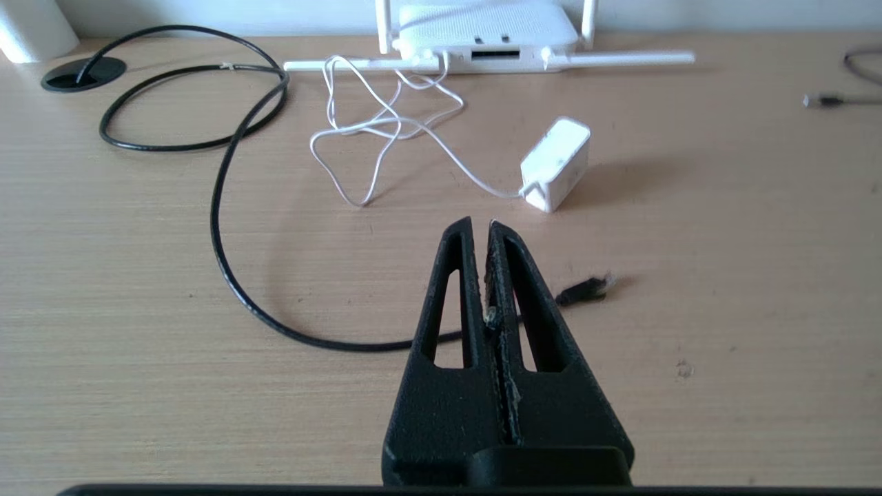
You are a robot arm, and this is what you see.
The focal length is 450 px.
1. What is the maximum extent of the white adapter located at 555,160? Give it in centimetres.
Roughly 6.8 cm
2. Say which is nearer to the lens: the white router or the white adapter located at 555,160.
The white adapter
